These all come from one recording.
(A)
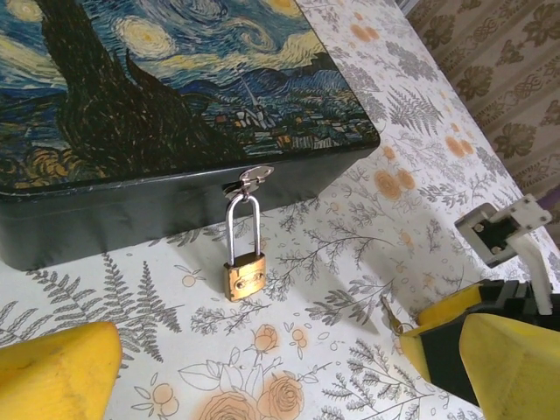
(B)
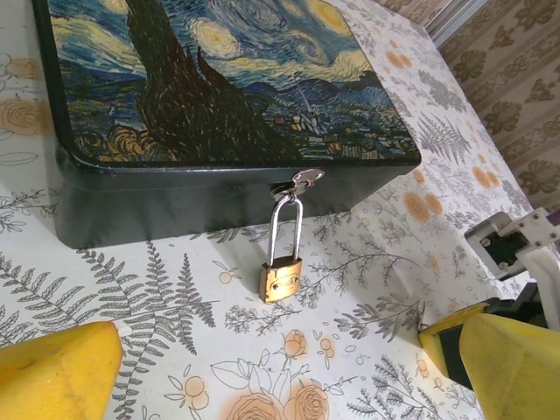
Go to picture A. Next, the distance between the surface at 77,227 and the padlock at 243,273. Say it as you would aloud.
ten centimetres

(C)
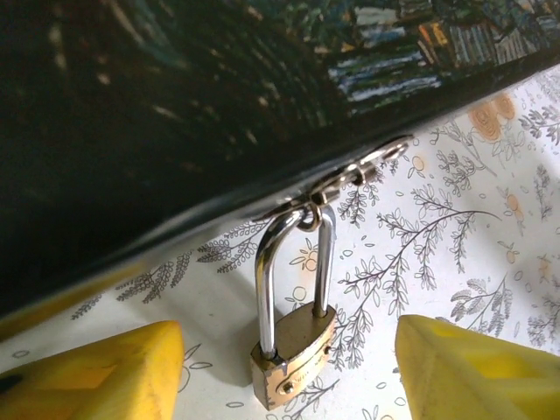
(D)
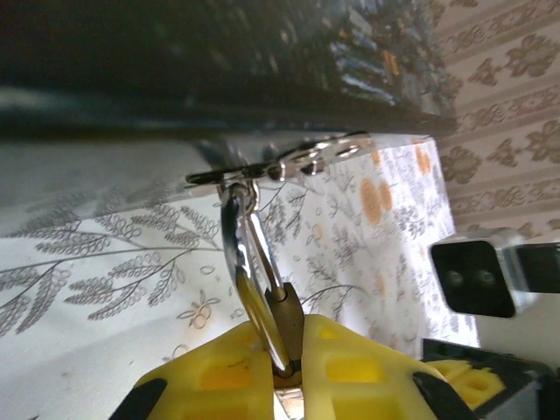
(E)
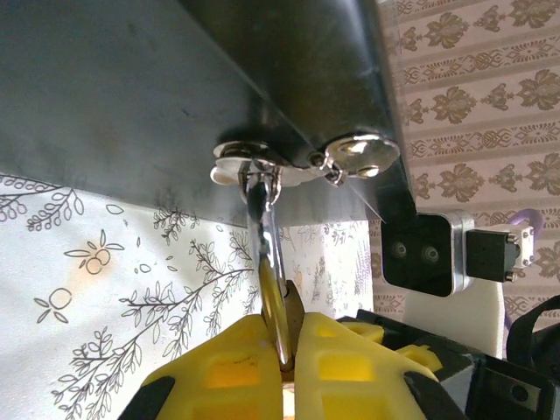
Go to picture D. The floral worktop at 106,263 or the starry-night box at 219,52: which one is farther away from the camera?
the floral worktop

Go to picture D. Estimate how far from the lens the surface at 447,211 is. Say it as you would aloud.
fifty-four centimetres

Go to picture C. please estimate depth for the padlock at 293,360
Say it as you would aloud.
ten centimetres

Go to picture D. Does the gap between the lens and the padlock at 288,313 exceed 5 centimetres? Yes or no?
yes

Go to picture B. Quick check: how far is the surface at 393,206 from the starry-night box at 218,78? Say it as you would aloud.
twenty-five centimetres

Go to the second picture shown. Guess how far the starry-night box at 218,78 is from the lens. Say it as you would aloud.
eighteen centimetres

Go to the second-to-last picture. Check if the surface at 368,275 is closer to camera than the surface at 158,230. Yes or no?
no

